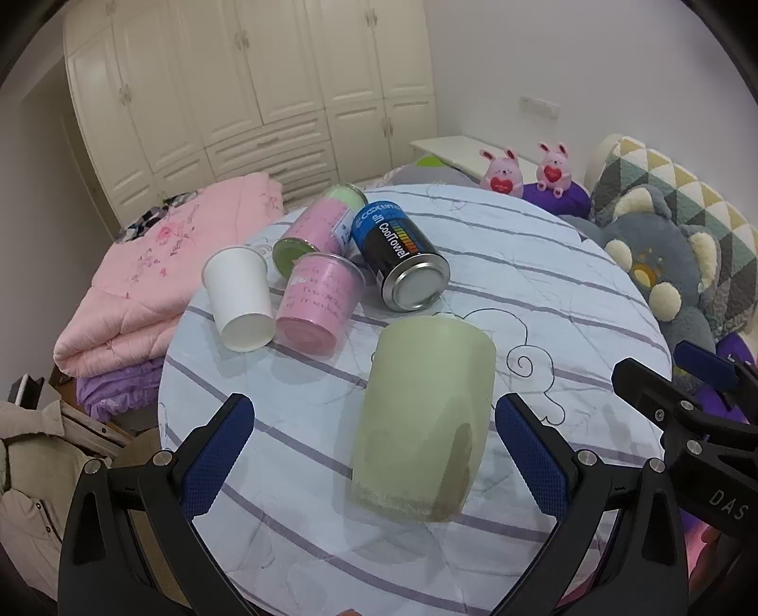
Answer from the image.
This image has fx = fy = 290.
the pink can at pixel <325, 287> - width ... 58 mm
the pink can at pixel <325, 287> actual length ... 87 mm
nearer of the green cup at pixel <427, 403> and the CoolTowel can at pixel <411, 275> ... the green cup
